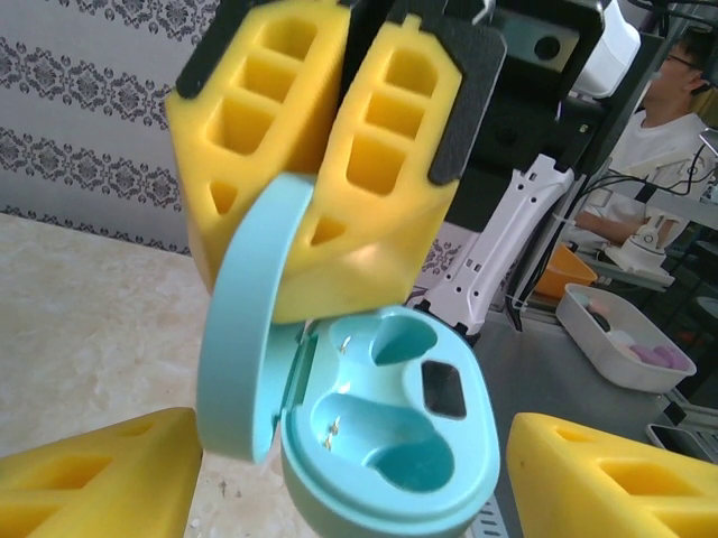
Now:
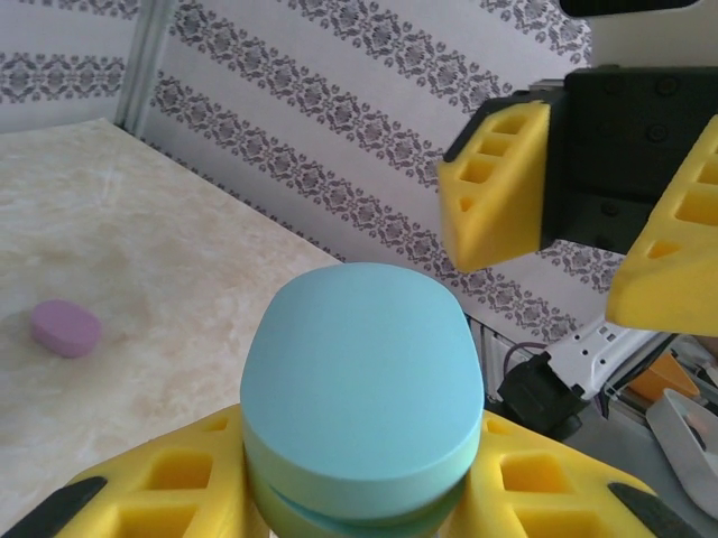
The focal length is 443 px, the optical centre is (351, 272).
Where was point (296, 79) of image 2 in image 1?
[102, 84]
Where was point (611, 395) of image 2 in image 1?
[520, 307]
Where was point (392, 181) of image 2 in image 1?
hidden
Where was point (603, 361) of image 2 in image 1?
[476, 293]
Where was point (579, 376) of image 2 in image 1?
[459, 314]
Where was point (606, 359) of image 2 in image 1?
[478, 290]
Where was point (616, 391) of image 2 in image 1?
[523, 302]
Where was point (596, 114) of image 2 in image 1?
moved
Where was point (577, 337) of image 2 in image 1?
[448, 277]
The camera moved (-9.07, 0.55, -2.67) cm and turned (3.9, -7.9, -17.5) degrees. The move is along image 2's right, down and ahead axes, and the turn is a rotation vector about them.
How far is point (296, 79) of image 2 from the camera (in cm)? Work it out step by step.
In image 1: (102, 84)
Lens distortion: small
Without the rotation = (102, 84) rotated by (-3.9, 7.9, 17.5) degrees = (238, 76)
Parallax in x = 238 - 296 = -58 px
Pixels from centre = 238 - 351 = -113 px
Depth = (focal length · move right - pixels from centre · move ahead) / parallax = (443 · (-9.07) - (-113) · (-2.67)) / (-58) = (-4018.01 - 301.71) / (-58) = -4319.72 / (-58) = 74.5 cm
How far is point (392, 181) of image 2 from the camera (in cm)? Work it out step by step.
In image 1: hidden, so can't triangulate
Estimated depth ≈ 77.3 cm
